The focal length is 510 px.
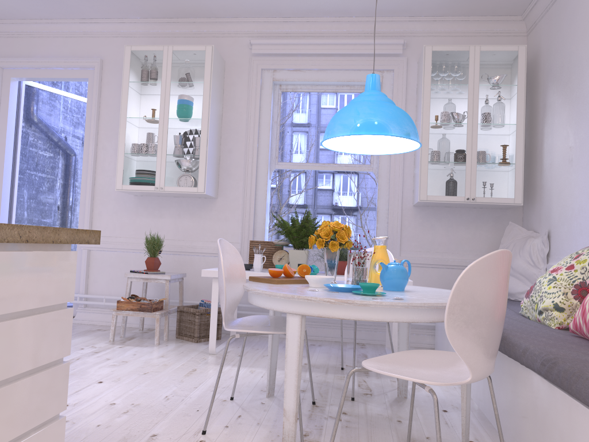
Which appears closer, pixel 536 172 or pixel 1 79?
pixel 536 172

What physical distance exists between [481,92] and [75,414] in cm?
367

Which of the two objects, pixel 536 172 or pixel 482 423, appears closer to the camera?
pixel 482 423

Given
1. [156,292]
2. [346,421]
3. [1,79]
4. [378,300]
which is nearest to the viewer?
[378,300]

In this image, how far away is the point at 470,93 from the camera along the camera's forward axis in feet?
13.7

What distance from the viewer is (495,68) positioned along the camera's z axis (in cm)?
416

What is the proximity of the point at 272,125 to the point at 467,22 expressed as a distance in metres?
1.99

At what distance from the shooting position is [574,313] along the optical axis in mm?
2438

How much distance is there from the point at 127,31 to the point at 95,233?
399 cm

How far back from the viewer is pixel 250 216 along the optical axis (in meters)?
4.74

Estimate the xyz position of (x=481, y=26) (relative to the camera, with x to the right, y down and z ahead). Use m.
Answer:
(1.67, -1.74, 4.57)

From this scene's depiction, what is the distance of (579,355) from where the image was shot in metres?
1.80

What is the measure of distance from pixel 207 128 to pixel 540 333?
3.11 meters

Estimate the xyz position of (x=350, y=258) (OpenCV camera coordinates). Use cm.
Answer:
(30, 20, 269)

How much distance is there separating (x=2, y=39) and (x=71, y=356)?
138 inches

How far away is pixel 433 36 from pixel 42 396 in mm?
4363

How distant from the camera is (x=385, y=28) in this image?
4.67 m

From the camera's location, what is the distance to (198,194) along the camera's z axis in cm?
445

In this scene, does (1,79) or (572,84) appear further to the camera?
(1,79)

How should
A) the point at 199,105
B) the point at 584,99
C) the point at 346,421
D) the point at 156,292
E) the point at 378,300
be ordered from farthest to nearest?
1. the point at 156,292
2. the point at 199,105
3. the point at 584,99
4. the point at 346,421
5. the point at 378,300

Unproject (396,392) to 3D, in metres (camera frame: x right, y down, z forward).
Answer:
(0.59, 1.00, 2.97)

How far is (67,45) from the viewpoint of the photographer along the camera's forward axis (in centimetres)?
505

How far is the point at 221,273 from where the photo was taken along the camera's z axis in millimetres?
2264
